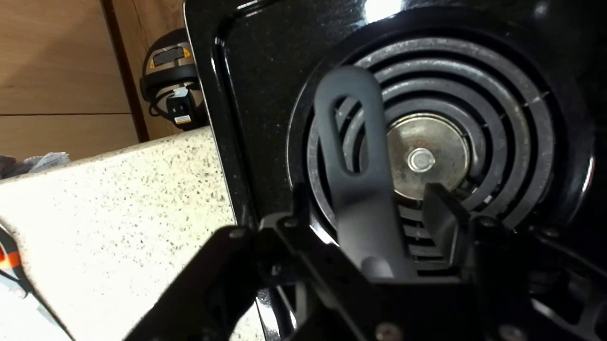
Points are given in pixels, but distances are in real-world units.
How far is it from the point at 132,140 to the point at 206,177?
0.985 m

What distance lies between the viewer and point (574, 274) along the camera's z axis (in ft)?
0.345

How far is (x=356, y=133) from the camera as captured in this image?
0.745 feet

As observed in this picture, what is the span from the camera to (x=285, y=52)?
0.240 m

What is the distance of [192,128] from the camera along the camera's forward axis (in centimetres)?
99.5

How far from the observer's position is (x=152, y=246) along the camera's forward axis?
36.6 cm

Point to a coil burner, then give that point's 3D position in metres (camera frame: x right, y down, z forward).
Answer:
(422,110), at (0.072, -0.038, 0.214)

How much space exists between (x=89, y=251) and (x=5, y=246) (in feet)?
0.396

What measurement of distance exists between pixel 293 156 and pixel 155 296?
0.817 feet

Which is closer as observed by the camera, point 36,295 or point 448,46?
point 448,46

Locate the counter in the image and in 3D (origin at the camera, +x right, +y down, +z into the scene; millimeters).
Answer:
(157, 199), at (-151, 28, 353)

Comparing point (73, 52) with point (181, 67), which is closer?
point (181, 67)

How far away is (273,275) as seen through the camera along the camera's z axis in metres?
0.117

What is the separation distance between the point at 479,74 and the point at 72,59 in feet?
3.815

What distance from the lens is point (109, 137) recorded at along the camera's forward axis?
1099 mm

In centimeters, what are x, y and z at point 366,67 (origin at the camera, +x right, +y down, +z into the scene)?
(3.8, -6.5, 21.7)

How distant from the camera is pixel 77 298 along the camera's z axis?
16.33 inches

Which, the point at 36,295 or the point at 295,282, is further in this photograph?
the point at 36,295

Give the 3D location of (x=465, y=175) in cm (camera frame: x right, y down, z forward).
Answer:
(9.9, 0.3, 21.5)
